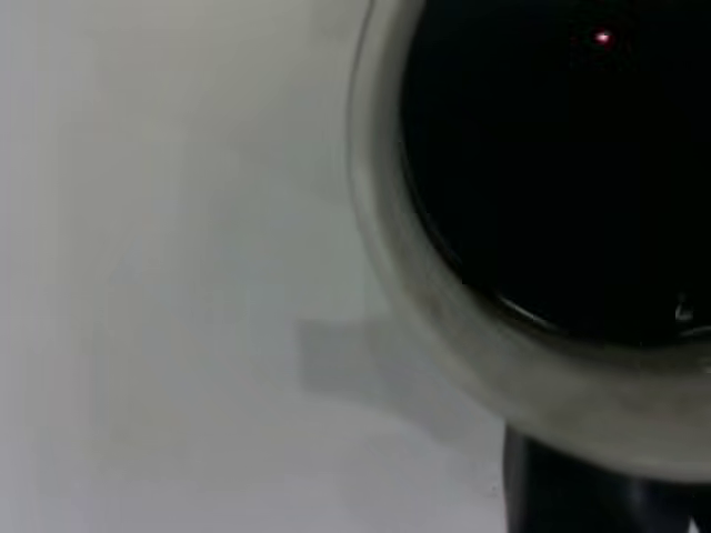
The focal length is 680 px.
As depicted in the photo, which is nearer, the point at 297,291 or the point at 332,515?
the point at 297,291

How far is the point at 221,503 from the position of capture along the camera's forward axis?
0.761 ft

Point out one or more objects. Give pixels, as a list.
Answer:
- coffee (554, 167)

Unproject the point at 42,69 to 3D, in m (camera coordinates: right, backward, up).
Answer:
(-0.089, -0.192, 0.057)

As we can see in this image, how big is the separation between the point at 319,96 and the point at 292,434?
0.347 feet

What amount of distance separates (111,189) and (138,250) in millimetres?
19

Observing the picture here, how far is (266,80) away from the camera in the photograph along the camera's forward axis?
179 millimetres

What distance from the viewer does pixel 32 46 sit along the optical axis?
19.0cm

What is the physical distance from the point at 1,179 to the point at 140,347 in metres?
0.065

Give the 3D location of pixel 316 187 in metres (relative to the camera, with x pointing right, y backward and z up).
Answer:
(-0.013, -0.187, 0.024)

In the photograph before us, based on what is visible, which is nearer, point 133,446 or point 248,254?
point 248,254

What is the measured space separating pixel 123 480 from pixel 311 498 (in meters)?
0.067

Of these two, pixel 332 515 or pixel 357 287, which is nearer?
pixel 357 287

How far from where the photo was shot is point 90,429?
23.2 cm

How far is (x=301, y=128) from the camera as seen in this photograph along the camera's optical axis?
18.2 centimetres

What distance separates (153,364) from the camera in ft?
0.717

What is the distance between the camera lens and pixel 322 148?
7.19 inches

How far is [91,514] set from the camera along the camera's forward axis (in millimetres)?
245
